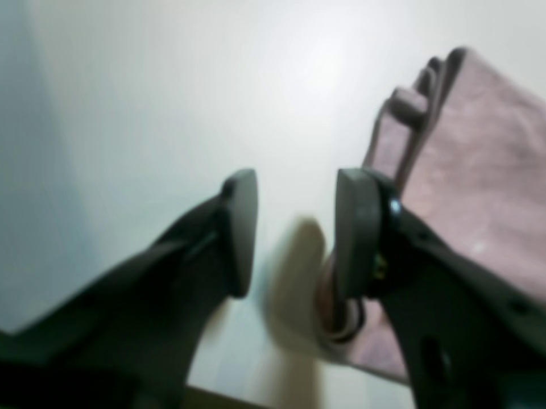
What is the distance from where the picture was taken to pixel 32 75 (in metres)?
0.134

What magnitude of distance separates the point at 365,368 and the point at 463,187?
96 mm

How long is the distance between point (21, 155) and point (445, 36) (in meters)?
0.198

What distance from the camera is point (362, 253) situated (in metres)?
0.085

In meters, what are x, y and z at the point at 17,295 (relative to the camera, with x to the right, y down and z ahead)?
(-0.099, 0.036, 0.129)

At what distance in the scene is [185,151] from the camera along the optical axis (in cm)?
13.6

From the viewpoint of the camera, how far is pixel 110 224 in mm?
133

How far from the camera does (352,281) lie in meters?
0.090

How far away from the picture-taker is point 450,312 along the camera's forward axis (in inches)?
2.43

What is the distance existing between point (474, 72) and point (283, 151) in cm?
9.9

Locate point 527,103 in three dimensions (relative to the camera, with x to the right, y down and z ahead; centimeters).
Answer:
(12.7, -5.1, 14.3)

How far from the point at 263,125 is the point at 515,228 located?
133 mm

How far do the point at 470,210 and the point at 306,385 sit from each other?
11.1 cm

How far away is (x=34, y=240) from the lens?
5.13 inches

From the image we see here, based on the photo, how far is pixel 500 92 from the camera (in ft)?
0.467

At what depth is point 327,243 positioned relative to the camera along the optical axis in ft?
0.449

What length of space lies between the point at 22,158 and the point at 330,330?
0.143 meters

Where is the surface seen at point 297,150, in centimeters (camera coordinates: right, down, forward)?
(1.2, -2.5, 14.0)
